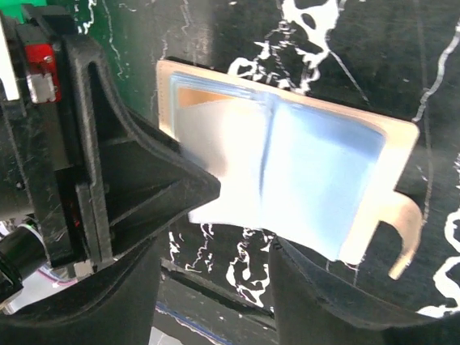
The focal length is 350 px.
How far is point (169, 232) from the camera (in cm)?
33.3
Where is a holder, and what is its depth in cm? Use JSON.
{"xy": [392, 138], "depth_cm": 17.9}
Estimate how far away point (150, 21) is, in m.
0.218
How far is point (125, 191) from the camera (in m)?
0.169
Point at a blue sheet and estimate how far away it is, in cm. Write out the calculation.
Position in the image: (312, 179)
Edges: (264, 159), (361, 197)
Apparent span = √((361 − 264)² + (197 − 159)²) = 104 px
True span ≈ 6.1 cm
Distance = focal length × true span ÷ apparent span = 350 × 6.1 ÷ 104 = 20.5 cm
